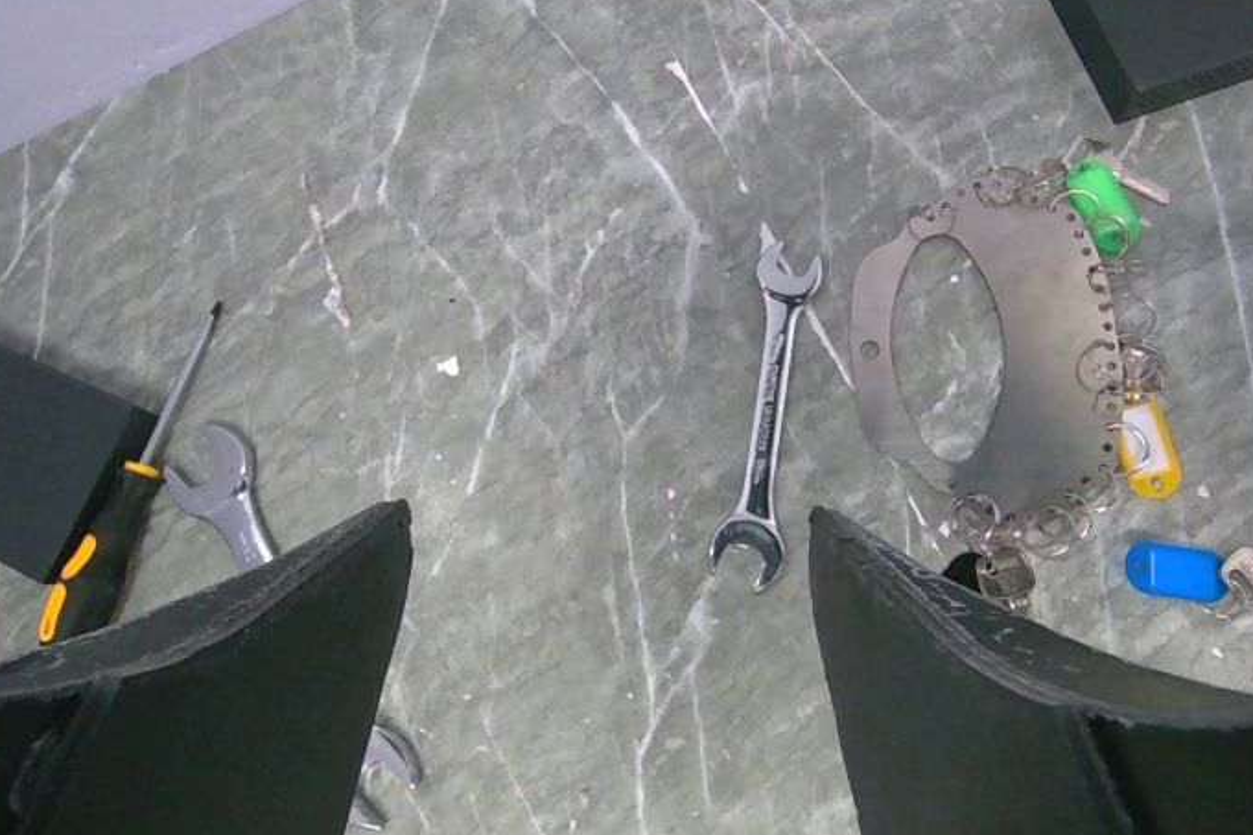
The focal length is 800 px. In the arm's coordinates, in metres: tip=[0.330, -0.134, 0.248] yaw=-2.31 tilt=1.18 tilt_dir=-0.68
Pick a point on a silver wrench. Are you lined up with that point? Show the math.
Silver wrench: at (747, 531)
Spot straight below the gripper: (699, 604)
Offset right in the image ≈ 0.023 m
Offset up in the image ≈ 0.034 m
Image right, in the arm's axes = (cos(yaw), sin(yaw)) = (cos(-2.31), sin(-2.31)) = (-0.674, -0.739)
Image up, in the arm's axes = (-sin(yaw), cos(yaw)) = (0.739, -0.674)
Move = offset right × image right + offset up × image up = 0.023 × (-0.674, -0.739) + 0.034 × (0.739, -0.674) = (0.010, -0.040) m
Goal = tip + move = (0.330, -0.134) + (0.010, -0.040) = (0.340, -0.174) m
Length of the move = √(0.010² + (-0.040)²) = 0.041 m
Lined up (within 0.02 m)? 0.041 ≥ 0.02, so no
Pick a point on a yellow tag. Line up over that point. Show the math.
Yellow tag: at (1148, 441)
Spot straight below the gripper: (699, 604)
Offset right in the image ≈ 0.201 m
Offset up in the image ≈ 0.070 m
Image right, in the arm's axes = (cos(yaw), sin(yaw)) = (cos(-2.31), sin(-2.31)) = (-0.674, -0.739)
Image up, in the arm's axes = (-sin(yaw), cos(yaw)) = (0.739, -0.674)
Move = offset right × image right + offset up × image up = 0.201 × (-0.674, -0.739) + 0.070 × (0.739, -0.674) = (-0.084, -0.196) m
Goal = tip + move = (0.330, -0.134) + (-0.084, -0.196) = (0.246, -0.330) m
Length of the move = √((-0.084)² + (-0.196)²) = 0.213 m
Lined up before moving (within 0.02 m)? 0.213 ≥ 0.02, so no
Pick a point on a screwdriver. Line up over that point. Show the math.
Screwdriver: at (91, 587)
Spot straight below the gripper: (699, 604)
Offset right in the image ≈ -0.308 m
Offset up in the image ≈ 0.006 m
Image right, in the arm's axes = (cos(yaw), sin(yaw)) = (cos(-2.31), sin(-2.31)) = (-0.674, -0.739)
Image up, in the arm's axes = (-sin(yaw), cos(yaw)) = (0.739, -0.674)
Move = offset right × image right + offset up × image up = -0.308 × (-0.674, -0.739) + 0.006 × (0.739, -0.674) = (0.212, 0.224) m
Goal = tip + move = (0.330, -0.134) + (0.212, 0.224) = (0.542, 0.090) m
Length of the move = √(0.212² + 0.224²) = 0.308 m
Lined up before moving (within 0.02 m)? 0.308 ≥ 0.02, so no
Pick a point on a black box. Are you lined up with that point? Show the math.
Black box: at (1176, 39)
Spot straight below the gripper: (699, 604)
Offset right in the image ≈ 0.232 m
Offset up in the image ≈ 0.259 m
Image right, in the arm's axes = (cos(yaw), sin(yaw)) = (cos(-2.31), sin(-2.31)) = (-0.674, -0.739)
Image up, in the arm's axes = (-sin(yaw), cos(yaw)) = (0.739, -0.674)
Move = offset right × image right + offset up × image up = 0.232 × (-0.674, -0.739) + 0.259 × (0.739, -0.674) = (0.035, -0.346) m
Goal = tip + move = (0.330, -0.134) + (0.035, -0.346) = (0.365, -0.480) m
Length of the move = √(0.035² + (-0.346)²) = 0.348 m
Lined up (within 0.02 m)? 0.348 ≥ 0.02, so no
